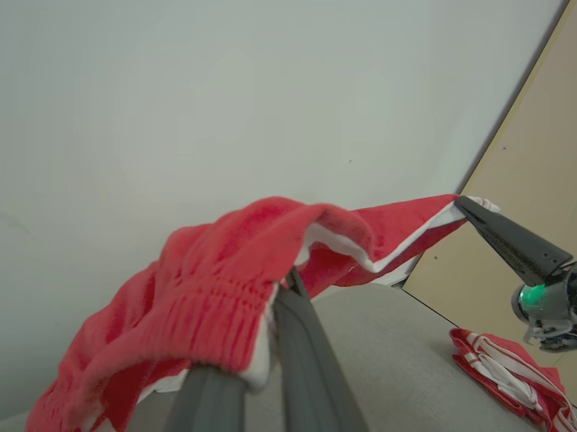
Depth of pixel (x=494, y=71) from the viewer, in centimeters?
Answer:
roughly 90.0 cm
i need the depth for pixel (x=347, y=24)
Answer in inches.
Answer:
roughly 17.4 in
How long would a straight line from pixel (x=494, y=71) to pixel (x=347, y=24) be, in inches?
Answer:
roughly 27.6 in
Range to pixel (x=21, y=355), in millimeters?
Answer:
roughly 312 mm
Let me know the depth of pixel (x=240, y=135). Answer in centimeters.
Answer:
roughly 39.5 cm
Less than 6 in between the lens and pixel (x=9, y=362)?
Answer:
no
